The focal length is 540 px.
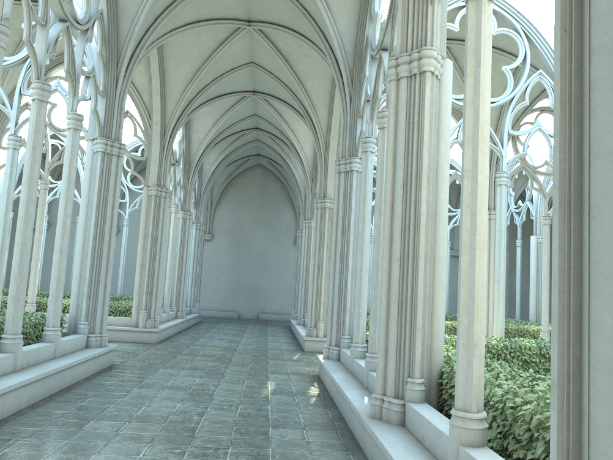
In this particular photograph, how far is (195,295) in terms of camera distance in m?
22.2

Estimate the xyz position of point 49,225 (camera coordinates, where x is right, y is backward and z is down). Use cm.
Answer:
(-1257, -2660, -24)

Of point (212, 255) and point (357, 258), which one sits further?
point (212, 255)

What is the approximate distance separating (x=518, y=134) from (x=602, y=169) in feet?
30.4

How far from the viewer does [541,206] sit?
19.9 m

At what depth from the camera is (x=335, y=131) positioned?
1465cm

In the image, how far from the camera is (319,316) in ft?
46.9

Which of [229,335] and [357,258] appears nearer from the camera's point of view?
[357,258]

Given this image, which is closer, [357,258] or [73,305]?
[357,258]

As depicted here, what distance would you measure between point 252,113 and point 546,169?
35.4 ft

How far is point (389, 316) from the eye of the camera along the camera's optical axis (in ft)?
17.8

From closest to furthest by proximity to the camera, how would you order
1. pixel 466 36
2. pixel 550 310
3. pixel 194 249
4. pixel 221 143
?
pixel 466 36
pixel 221 143
pixel 194 249
pixel 550 310

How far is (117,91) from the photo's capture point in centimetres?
1005

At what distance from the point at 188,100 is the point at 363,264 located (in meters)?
8.54

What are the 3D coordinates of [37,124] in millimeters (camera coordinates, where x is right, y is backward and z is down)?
(-3487, -7043, -1365)

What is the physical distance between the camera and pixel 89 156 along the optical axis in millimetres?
9905

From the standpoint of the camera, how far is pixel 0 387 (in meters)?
5.75

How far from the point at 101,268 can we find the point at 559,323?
8.91 meters

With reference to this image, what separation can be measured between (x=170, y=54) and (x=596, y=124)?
1312cm

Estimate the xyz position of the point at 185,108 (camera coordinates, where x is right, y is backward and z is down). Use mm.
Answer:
(-3312, -14881, -3320)

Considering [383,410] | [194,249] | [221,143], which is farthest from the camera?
[194,249]

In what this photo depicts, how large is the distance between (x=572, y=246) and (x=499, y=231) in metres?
8.75

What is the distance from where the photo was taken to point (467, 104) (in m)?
4.01
